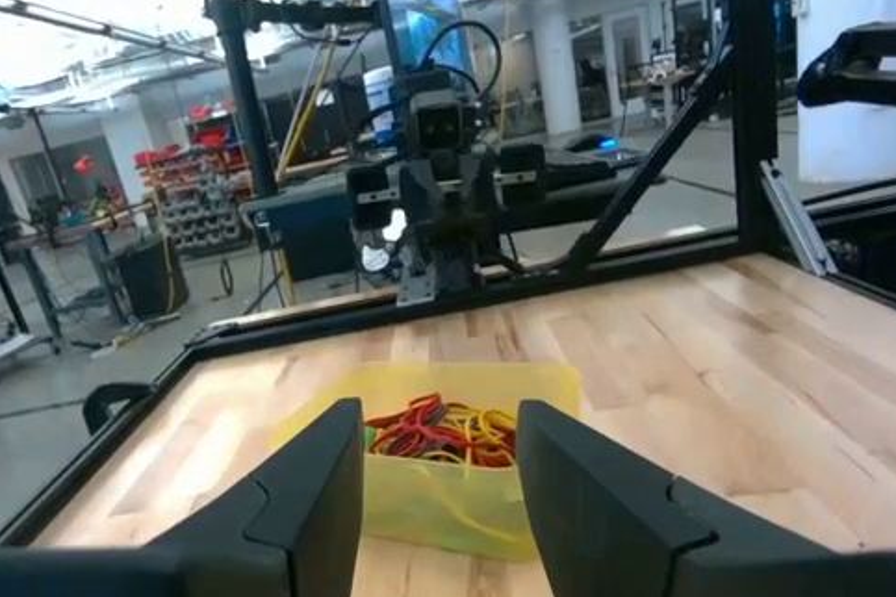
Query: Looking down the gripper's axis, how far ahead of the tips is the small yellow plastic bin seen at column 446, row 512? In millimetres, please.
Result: 148 mm
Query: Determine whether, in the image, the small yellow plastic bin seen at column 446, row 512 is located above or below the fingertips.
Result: below
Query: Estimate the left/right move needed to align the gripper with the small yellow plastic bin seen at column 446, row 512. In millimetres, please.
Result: 18 mm to the right
